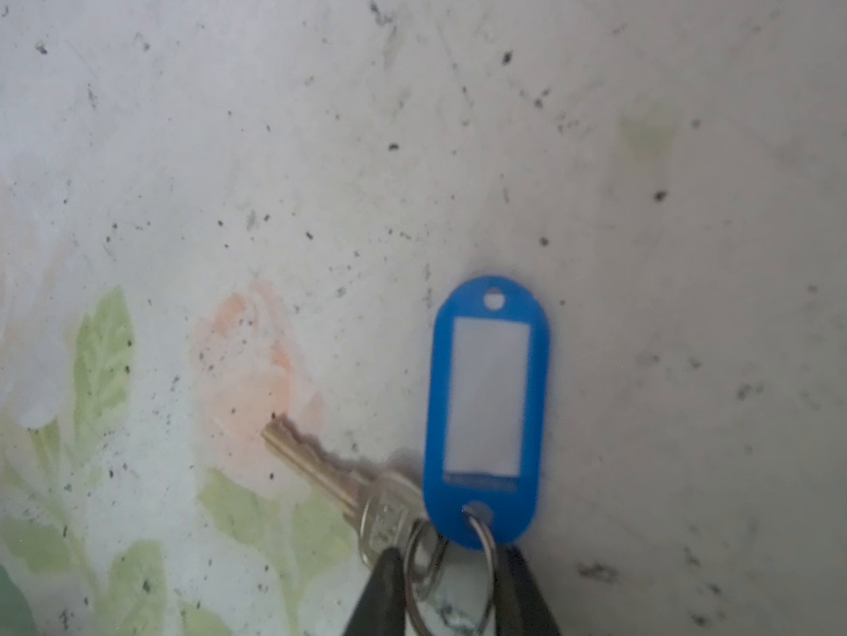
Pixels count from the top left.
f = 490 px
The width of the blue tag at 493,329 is 2 cm.
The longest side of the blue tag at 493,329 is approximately 5 cm.
